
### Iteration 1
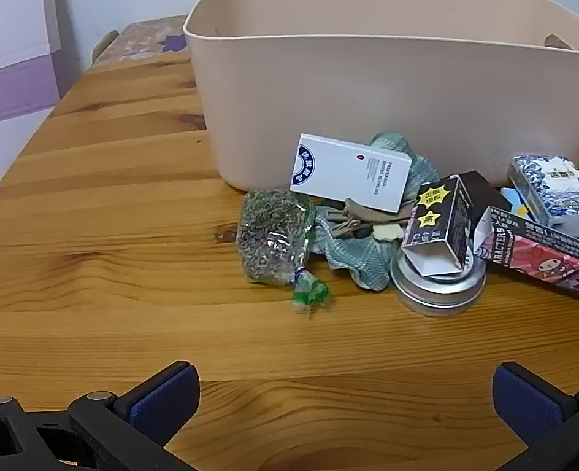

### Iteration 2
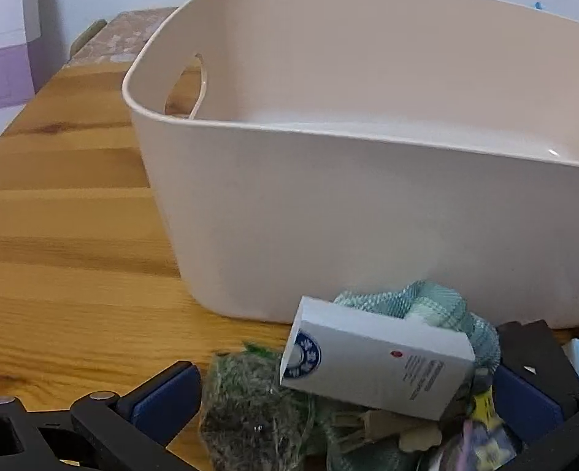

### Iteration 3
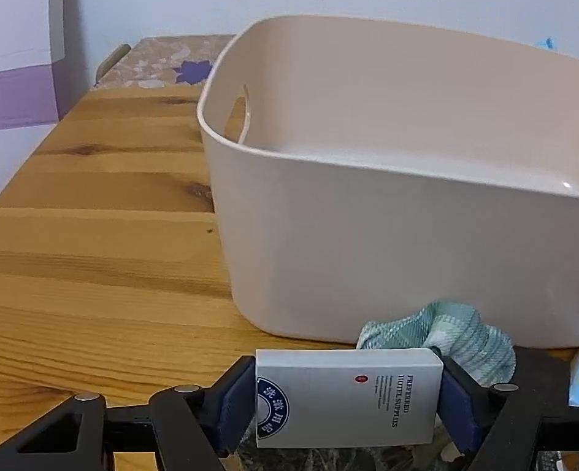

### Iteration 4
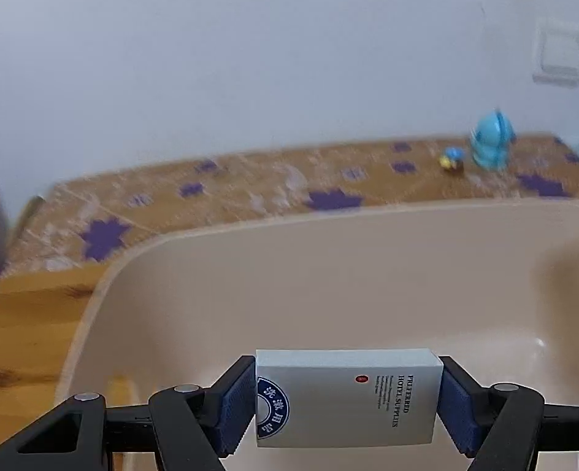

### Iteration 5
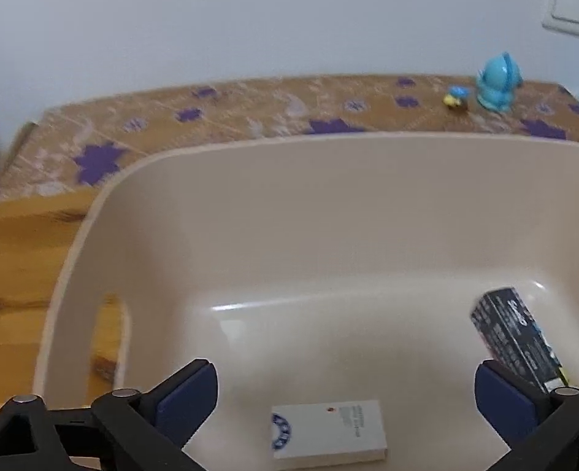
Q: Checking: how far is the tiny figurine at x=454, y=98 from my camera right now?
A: Approx. 19 inches.
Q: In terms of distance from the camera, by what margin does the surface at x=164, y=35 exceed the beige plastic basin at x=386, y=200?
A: Approx. 10 inches.
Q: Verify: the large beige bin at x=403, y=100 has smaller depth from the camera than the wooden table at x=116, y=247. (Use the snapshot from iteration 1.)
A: Yes.
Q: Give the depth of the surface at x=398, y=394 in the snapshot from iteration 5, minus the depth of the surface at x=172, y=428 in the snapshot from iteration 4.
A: 7 inches.
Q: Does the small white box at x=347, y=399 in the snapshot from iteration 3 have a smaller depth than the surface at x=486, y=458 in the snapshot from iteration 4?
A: No.
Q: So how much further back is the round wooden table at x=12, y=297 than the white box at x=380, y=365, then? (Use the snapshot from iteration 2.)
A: Approx. 4 inches.
